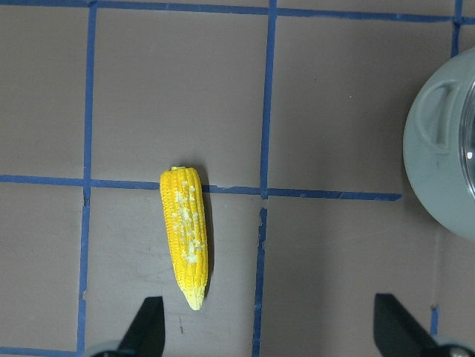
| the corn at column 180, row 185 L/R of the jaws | Left. |
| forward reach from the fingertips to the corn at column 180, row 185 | 26.2 centimetres. |
